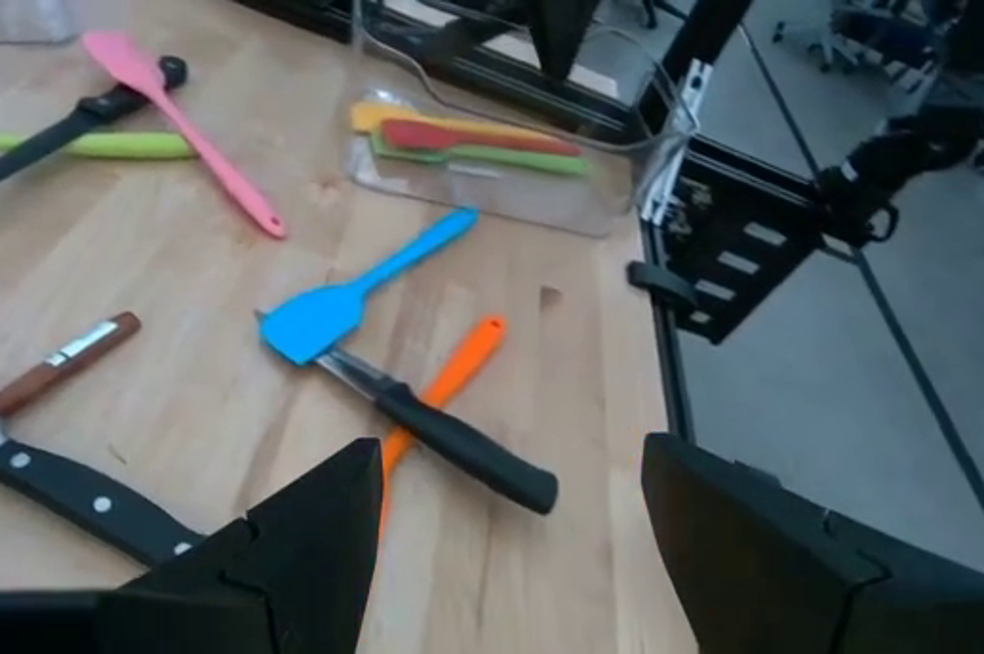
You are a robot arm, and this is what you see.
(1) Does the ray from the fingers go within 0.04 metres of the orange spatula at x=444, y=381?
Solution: no
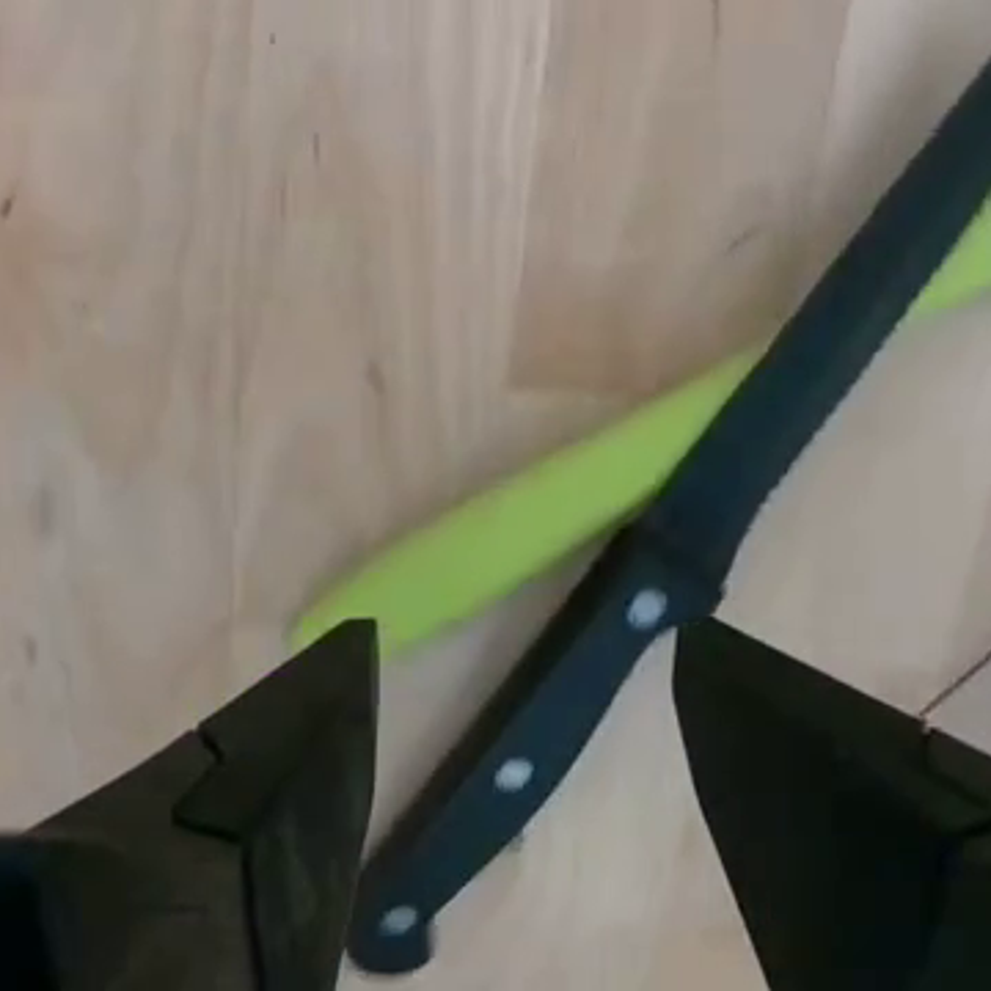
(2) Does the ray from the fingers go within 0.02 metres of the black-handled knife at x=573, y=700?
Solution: no
